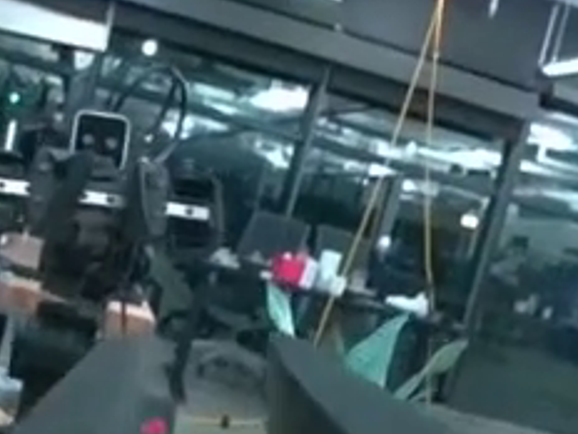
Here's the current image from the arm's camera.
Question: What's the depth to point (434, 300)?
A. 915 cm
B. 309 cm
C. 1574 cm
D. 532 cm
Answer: D

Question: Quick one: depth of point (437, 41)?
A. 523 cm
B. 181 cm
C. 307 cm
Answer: A

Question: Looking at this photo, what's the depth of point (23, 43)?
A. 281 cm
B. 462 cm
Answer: B

